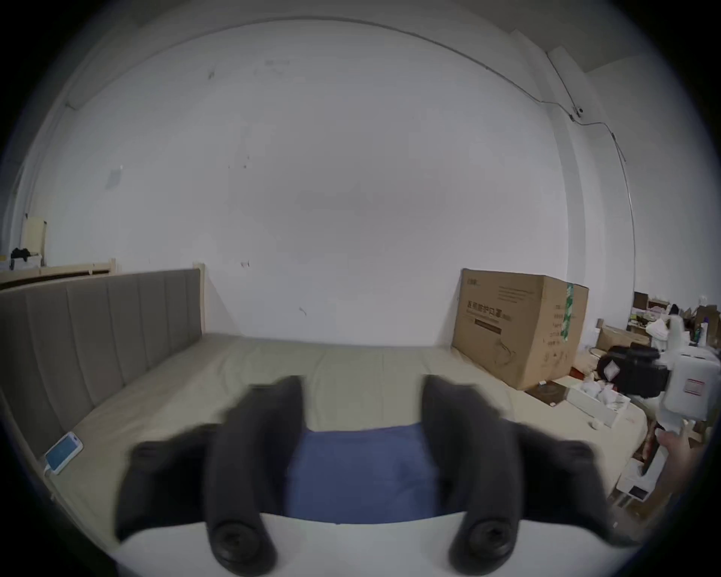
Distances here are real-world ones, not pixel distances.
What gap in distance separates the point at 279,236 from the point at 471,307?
1.129 meters

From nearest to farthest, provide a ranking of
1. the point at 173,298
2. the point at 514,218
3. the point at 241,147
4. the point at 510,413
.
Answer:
the point at 510,413 < the point at 173,298 < the point at 241,147 < the point at 514,218

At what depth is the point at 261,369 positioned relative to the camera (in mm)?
741

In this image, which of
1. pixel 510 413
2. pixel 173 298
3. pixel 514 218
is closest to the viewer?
pixel 510 413

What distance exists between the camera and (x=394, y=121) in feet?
3.482

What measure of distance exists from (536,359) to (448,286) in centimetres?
67.7

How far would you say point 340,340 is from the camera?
1.155 meters

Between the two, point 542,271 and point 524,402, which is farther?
point 542,271

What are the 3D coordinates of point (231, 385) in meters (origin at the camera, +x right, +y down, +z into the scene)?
(-0.431, 0.321, 0.583)

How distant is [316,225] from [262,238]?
293 mm

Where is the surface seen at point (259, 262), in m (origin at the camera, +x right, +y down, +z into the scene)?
(-0.533, -0.144, 1.037)

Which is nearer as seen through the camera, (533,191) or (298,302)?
(298,302)

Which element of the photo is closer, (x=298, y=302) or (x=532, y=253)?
(x=298, y=302)

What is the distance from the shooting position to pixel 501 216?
4.091 feet

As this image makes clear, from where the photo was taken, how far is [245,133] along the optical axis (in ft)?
3.026

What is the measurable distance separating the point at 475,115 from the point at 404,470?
6.762 ft

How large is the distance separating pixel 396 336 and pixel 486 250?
2.711 ft

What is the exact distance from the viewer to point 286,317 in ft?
3.584

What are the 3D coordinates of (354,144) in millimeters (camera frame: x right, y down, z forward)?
(-38, -830, 1043)

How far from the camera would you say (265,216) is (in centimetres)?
101.4

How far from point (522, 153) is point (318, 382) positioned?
7.169 ft

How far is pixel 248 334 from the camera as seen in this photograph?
3.496 ft

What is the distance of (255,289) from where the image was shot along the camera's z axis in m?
1.049
